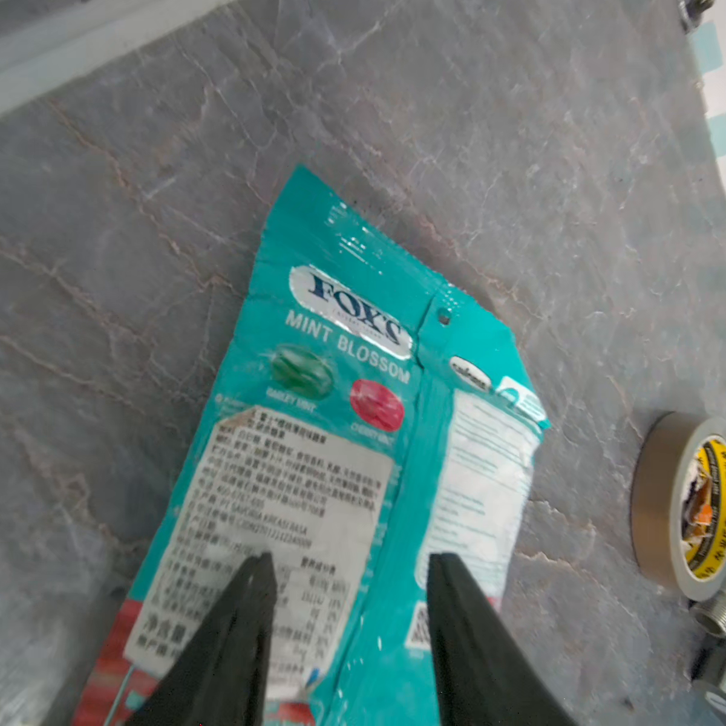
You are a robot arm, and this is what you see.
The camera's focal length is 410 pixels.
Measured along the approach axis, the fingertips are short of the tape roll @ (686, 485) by 12.1 centimetres.
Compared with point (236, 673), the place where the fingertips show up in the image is higher.
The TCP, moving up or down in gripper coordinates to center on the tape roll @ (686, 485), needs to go 8.9 centimetres down.
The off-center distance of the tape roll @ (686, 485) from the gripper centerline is 20.6 centimetres right.
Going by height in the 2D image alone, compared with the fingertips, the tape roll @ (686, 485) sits higher.
